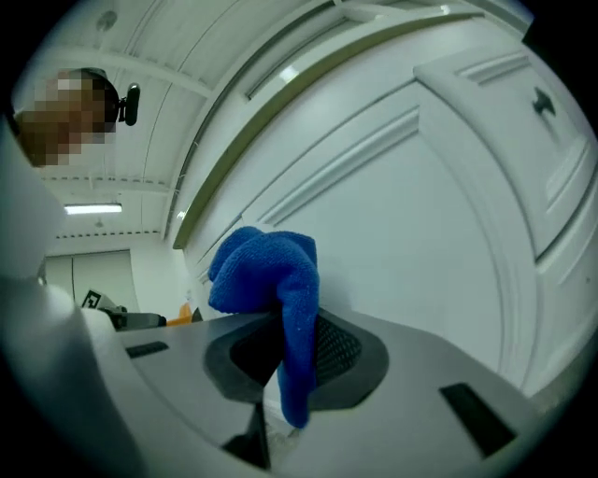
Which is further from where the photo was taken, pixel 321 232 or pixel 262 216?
pixel 262 216

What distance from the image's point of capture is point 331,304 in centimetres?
14.2

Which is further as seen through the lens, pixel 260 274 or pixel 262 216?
pixel 262 216

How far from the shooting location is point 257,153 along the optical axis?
0.188 m

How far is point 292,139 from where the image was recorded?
0.510 ft

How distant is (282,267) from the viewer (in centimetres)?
8.3

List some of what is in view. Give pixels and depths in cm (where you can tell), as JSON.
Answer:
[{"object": "cloth", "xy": [281, 281], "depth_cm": 8.6}, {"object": "ceiling strip light", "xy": [94, 208]}]

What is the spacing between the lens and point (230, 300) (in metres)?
0.077

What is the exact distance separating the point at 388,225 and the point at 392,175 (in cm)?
4.6

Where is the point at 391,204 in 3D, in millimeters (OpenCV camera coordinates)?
(80, -28, 110)

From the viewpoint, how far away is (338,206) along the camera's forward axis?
0.136 metres

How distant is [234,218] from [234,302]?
172mm

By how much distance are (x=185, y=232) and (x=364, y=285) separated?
439mm

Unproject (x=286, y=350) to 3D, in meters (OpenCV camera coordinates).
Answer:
(-0.009, 0.078, 0.080)

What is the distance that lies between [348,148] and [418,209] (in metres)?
0.086

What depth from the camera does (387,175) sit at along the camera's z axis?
11.0 cm

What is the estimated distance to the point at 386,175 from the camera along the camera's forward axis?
0.363 feet

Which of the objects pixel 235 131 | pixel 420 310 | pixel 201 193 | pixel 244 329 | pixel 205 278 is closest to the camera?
pixel 244 329
